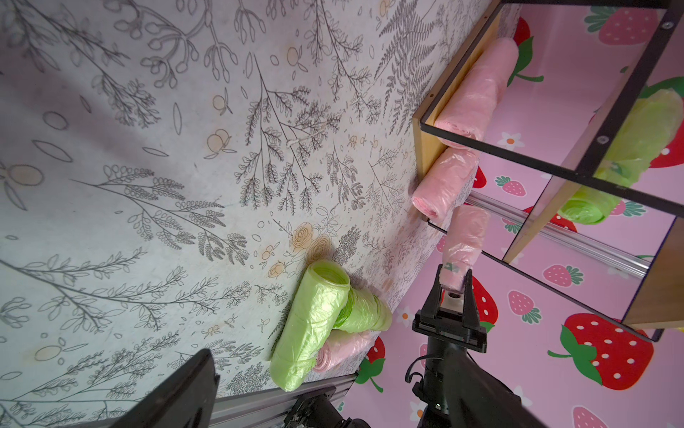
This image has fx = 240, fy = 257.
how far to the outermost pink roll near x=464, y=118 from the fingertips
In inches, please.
Something like 12 in.
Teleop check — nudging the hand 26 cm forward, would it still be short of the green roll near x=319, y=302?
No.
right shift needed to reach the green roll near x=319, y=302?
No.
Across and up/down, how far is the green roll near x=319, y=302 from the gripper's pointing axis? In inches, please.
Shift 1 in left and 4 in down.
